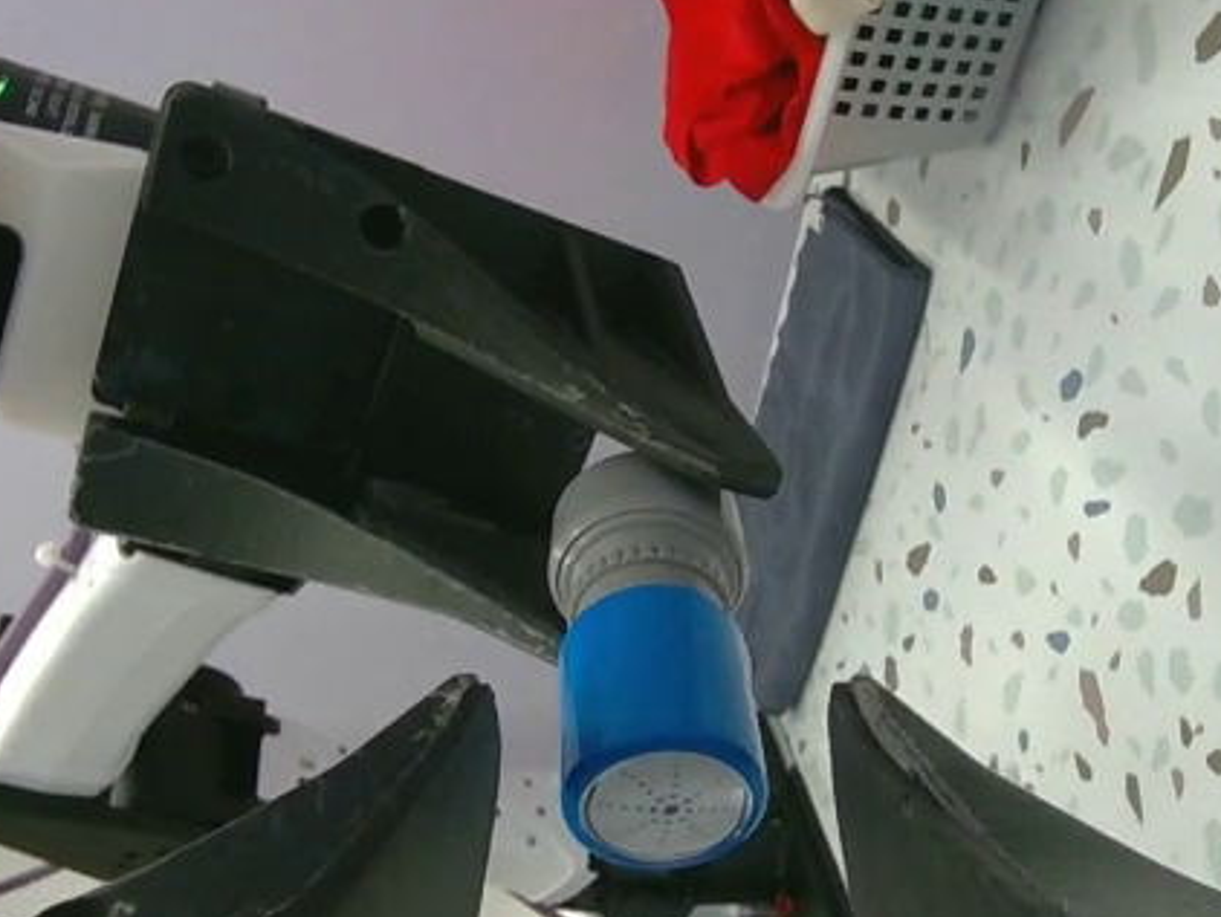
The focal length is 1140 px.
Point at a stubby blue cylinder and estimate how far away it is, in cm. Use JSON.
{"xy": [661, 733], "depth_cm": 14.3}
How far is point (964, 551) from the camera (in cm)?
54.0
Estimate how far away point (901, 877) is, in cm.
10.2
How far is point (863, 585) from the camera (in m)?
0.644
